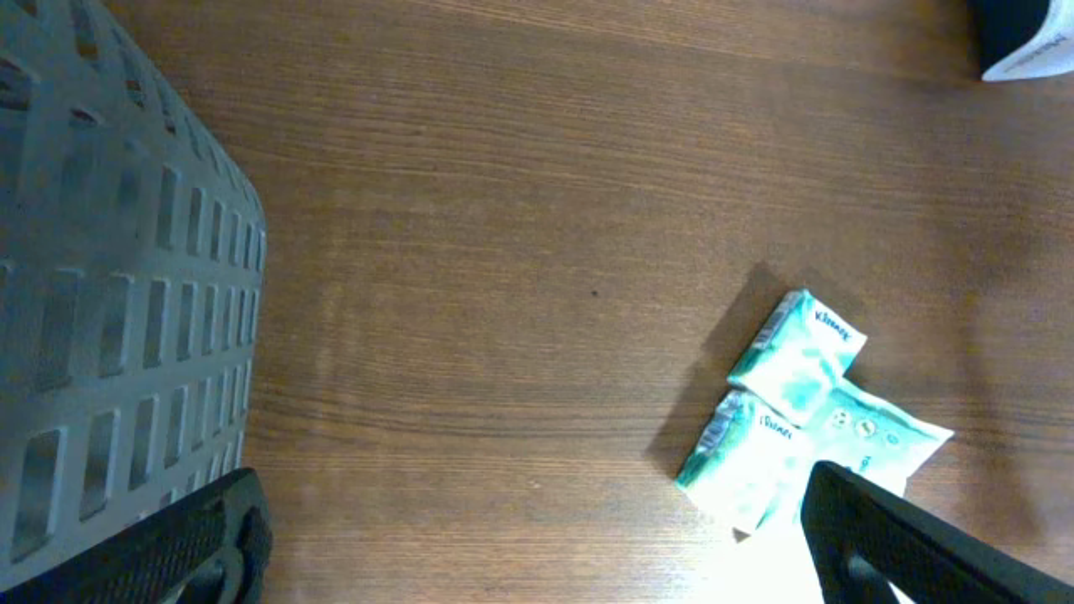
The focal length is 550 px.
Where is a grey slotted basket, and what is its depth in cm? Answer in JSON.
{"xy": [131, 217], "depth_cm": 14.8}
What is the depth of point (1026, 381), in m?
0.404
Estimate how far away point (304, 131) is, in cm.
33.3
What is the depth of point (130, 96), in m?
0.142
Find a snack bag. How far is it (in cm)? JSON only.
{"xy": [792, 366], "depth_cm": 34.4}
